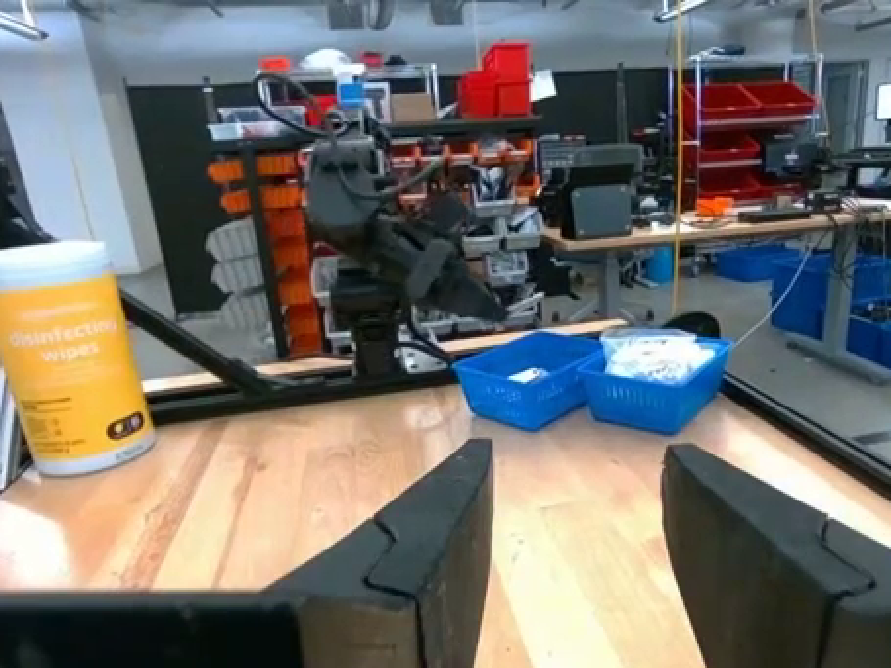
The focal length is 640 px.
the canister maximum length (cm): 22
